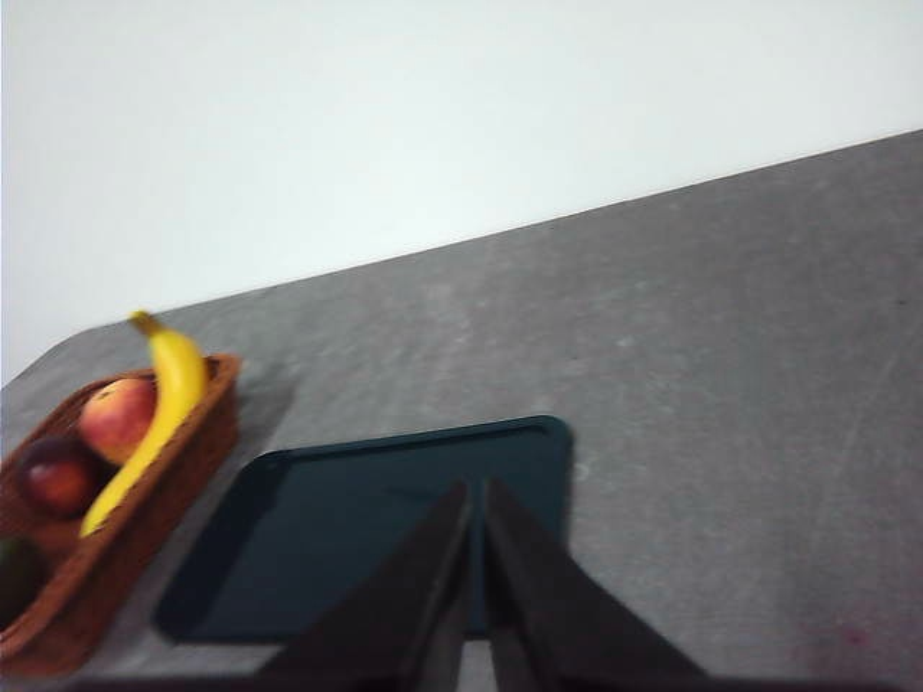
what's the in-plane offset to the dark tray at pixel x=362, y=526 from the tool tip's line
Use a full sentence. The alignment correction needed for the dark tray at pixel x=362, y=526 in the end effector's frame is 7.4 centimetres to the left and 19.9 centimetres down.
Along the approach direction, how far is the dark tray at pixel x=362, y=526 past the fingertips? Use a full sentence. The axial distance from the jaws to the dark tray at pixel x=362, y=526 is 25.6 centimetres.
